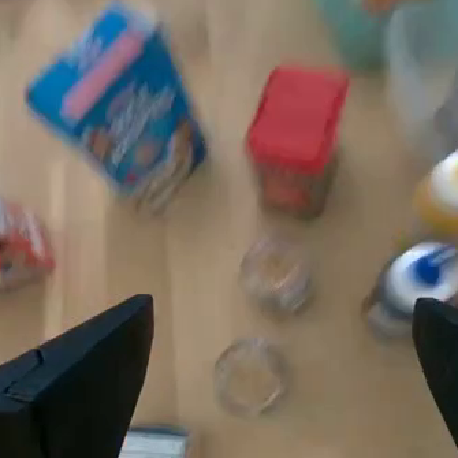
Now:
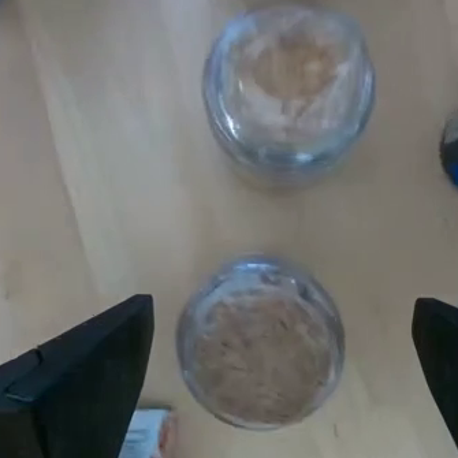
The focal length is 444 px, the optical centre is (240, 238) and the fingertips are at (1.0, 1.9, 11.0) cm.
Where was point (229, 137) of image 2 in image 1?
[248, 289]
